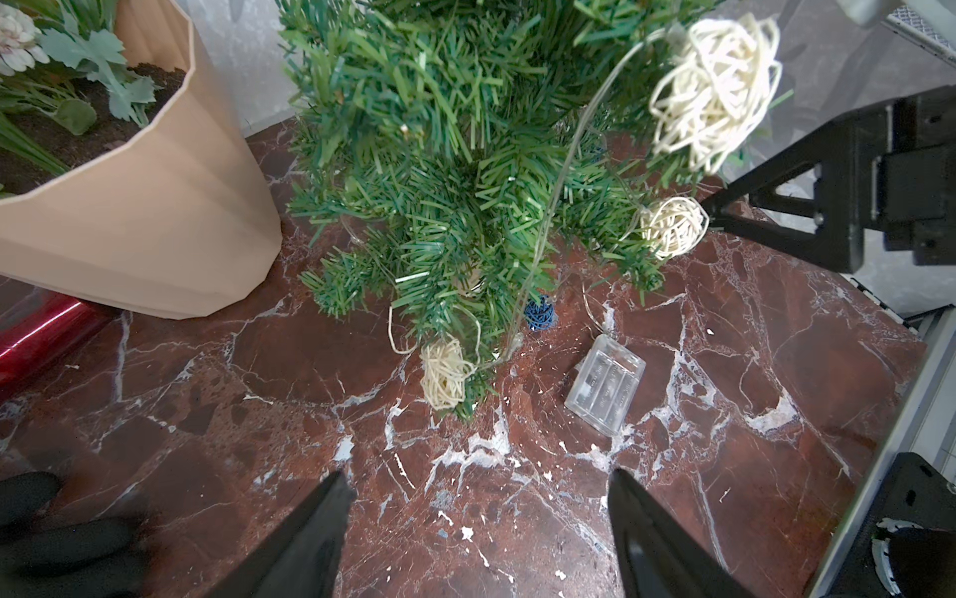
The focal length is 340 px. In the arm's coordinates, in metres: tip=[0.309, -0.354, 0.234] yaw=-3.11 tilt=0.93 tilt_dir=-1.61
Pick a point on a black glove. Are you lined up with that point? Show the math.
Black glove: pixel (77, 561)
Spot straight below the gripper: (450, 479)
Gap right in the picture: about -0.265 m
Gap up in the picture: about -0.049 m
Picture right, in the arm's axes = (cos(yaw), sin(yaw)) = (cos(-3.11), sin(-3.11)) = (-1.000, -0.032)
Picture up, in the arm's axes = (-sin(yaw), cos(yaw)) = (0.032, -1.000)
Move = gap right * picture right + gap up * picture up = -0.265 * (-1.000, -0.032) + (-0.049) * (0.032, -1.000) = (0.263, 0.057) m
Target = tip + move = (0.309, -0.354) + (0.263, 0.057) = (0.572, -0.297) m
Distance to move = sqrt(0.263^2 + 0.057^2) = 0.269 m
Lined up (within 0.02 m)? 0.269 >= 0.02, so no
